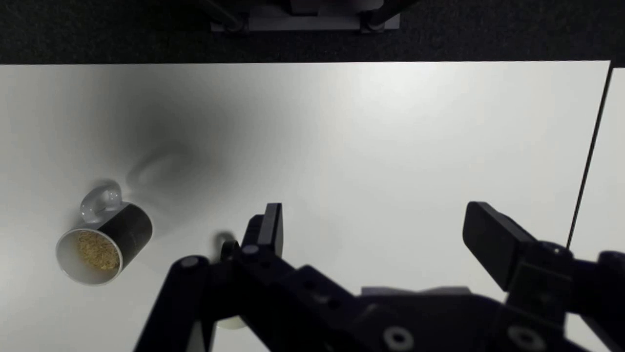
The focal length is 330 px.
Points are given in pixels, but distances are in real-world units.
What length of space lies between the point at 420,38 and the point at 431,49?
0.057m

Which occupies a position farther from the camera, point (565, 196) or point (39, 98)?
point (565, 196)

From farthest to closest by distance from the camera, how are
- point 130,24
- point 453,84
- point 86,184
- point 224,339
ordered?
point 130,24 > point 224,339 > point 86,184 > point 453,84

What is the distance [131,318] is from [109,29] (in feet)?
3.291

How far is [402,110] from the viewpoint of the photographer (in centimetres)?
50.3

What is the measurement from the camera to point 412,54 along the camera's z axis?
120.1cm

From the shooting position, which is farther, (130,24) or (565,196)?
(130,24)

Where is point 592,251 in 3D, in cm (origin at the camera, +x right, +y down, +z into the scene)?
(48.6, 12.9, 57.1)

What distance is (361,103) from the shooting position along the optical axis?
1.639 feet

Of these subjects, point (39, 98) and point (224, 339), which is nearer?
point (39, 98)

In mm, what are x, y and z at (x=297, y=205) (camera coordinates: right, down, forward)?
(-16, 48, 546)

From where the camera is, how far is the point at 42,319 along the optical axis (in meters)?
0.603

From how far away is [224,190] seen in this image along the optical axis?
537 millimetres

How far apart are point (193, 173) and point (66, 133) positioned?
0.642ft

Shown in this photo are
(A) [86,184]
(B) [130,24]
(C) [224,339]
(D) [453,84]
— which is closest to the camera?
(D) [453,84]

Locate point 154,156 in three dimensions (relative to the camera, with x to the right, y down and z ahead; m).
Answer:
(-0.238, -0.029, 0.519)

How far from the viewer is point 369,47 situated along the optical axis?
1.191 metres

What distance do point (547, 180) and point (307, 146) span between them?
15.29 inches

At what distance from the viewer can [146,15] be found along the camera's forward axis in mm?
1139

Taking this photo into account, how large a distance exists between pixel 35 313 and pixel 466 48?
1.400m

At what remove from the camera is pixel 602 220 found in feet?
1.822

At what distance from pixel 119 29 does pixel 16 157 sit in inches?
32.09

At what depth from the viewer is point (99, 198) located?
1.754 feet
